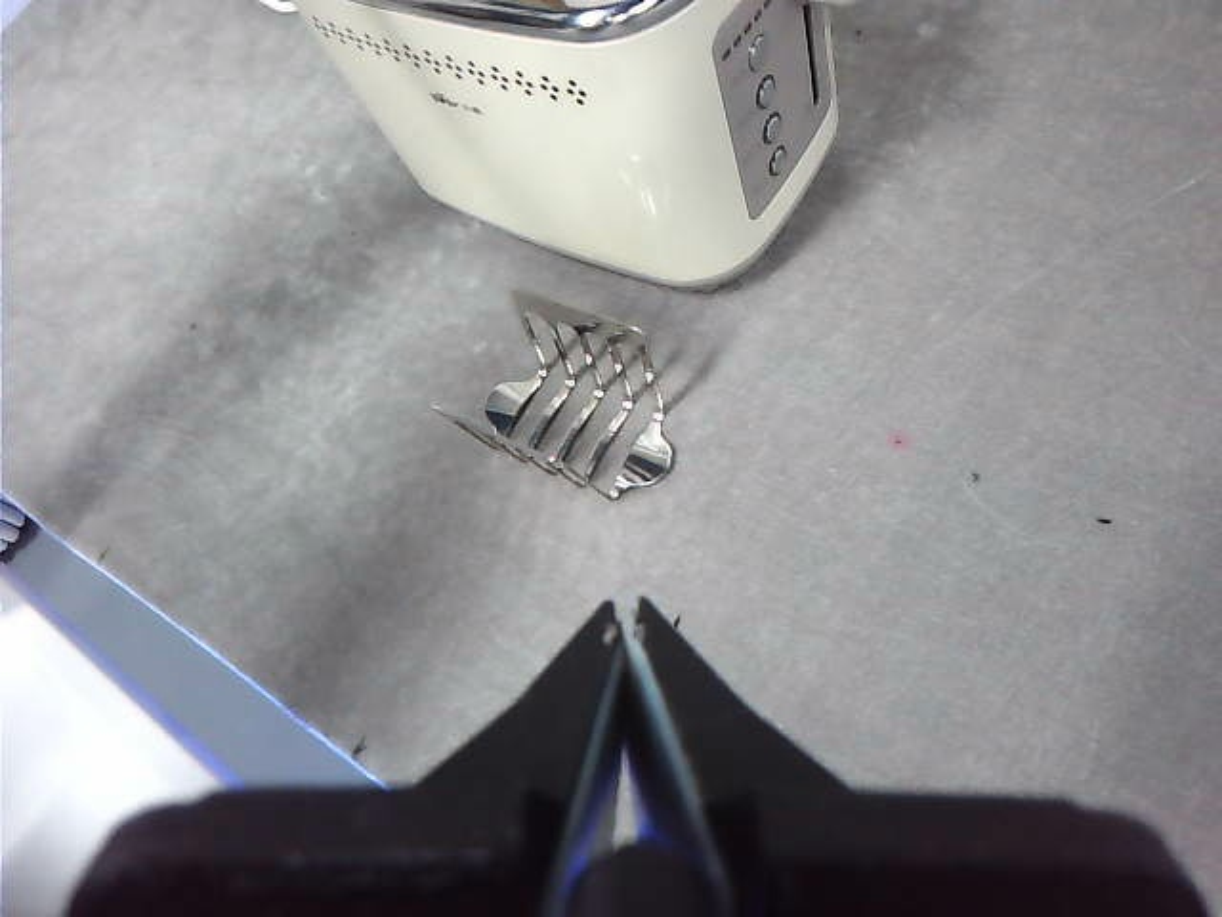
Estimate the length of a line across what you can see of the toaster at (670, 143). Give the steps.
Actual size ≈ 23.8 cm
Endpoints: (392, 143), (829, 143)
Apparent size = 829 − 392 = 437 px
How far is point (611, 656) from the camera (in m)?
0.11
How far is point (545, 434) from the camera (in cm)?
45.6
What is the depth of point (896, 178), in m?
0.46
